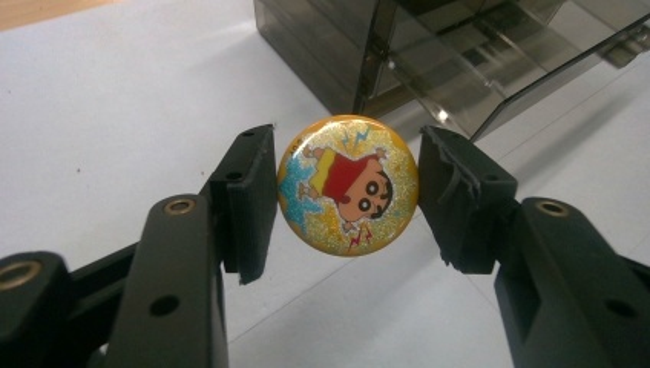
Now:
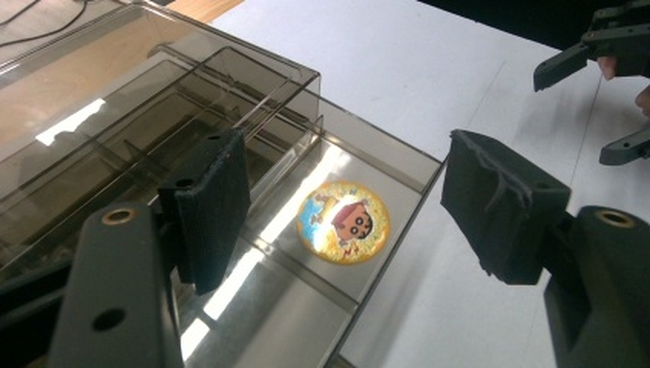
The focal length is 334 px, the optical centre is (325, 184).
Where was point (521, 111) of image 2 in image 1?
out of view
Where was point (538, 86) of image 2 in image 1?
out of view
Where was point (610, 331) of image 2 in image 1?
on the gripper
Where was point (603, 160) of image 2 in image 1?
out of view
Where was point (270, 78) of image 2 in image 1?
out of view
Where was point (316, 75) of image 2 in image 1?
out of view
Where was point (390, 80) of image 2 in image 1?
out of view
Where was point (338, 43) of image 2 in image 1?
out of view
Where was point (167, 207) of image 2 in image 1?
on the gripper
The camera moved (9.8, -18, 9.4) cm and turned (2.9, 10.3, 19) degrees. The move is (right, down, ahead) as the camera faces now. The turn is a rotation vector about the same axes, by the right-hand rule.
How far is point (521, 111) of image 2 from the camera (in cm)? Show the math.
In image 1: out of view, so can't triangulate
Depth ~ 31.9 cm
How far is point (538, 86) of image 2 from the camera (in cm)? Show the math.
In image 1: out of view, so can't triangulate
Depth ~ 27.6 cm
